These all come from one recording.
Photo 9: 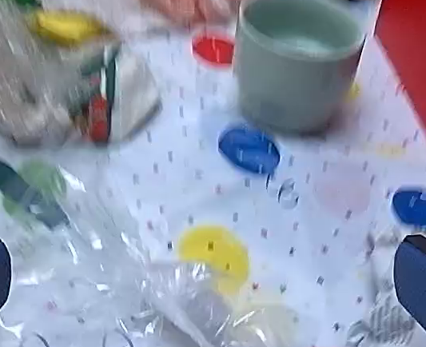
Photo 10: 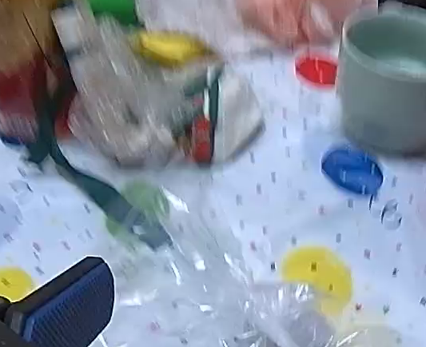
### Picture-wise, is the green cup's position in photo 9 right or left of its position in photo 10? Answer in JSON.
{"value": "left"}

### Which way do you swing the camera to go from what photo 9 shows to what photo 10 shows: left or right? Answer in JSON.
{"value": "left"}

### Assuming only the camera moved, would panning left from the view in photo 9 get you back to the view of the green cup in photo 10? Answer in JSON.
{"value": "yes"}

